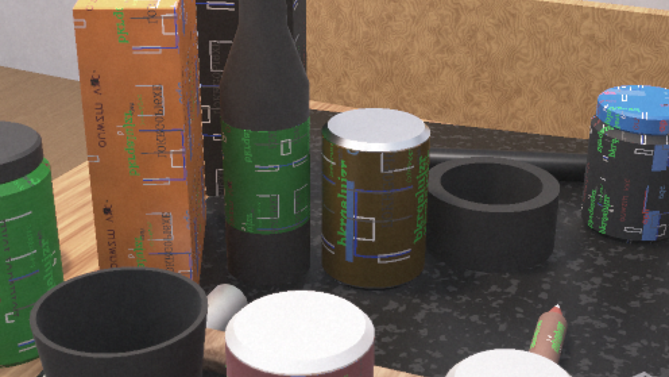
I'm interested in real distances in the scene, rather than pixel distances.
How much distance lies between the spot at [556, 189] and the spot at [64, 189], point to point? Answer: About 404 millimeters
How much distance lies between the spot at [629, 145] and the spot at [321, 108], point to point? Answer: About 380 millimeters
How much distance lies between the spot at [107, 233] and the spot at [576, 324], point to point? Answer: About 310 millimeters
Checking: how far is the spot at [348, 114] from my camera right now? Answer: About 744 millimeters
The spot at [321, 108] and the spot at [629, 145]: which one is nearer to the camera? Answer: The spot at [629, 145]
